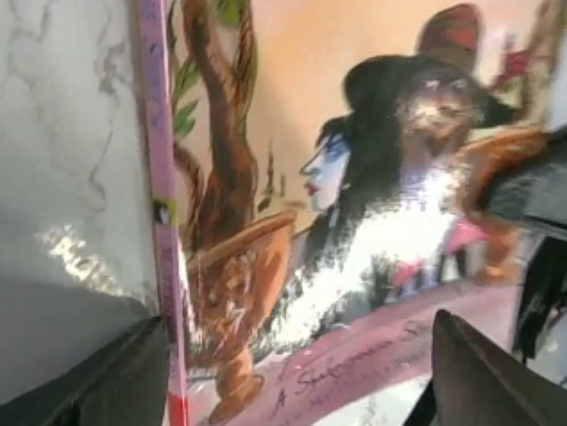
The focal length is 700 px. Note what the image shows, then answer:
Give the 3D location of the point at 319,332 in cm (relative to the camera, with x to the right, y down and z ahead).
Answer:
(1.0, 3.3, 19.3)

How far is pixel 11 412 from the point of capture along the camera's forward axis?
92 mm

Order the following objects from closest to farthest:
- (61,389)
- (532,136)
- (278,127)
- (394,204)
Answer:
(61,389) → (278,127) → (394,204) → (532,136)

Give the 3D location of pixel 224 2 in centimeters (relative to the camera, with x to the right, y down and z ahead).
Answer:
(-1.1, -3.8, 12.7)

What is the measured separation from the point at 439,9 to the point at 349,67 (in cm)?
3.3

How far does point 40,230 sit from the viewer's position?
0.382 feet

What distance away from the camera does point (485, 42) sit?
192mm

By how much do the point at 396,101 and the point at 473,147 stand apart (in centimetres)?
4.1

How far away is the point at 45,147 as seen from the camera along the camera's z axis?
11.1 centimetres

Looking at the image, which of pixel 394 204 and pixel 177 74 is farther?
pixel 394 204

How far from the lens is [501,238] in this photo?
9.44 inches

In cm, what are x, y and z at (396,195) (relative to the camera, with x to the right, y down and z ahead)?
(3.1, -0.5, 19.1)

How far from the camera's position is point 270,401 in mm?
191

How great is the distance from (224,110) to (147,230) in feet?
0.091

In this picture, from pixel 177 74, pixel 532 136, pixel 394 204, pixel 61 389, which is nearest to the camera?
pixel 61 389

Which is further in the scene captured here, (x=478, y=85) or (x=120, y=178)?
(x=478, y=85)

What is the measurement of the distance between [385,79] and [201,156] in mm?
55

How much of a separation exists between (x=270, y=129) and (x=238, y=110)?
0.035 ft

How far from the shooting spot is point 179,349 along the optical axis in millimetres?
155

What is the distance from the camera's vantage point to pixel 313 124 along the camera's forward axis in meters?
0.157

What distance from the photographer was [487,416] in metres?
0.102

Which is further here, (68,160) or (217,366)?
(217,366)

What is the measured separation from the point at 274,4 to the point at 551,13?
4.53 inches
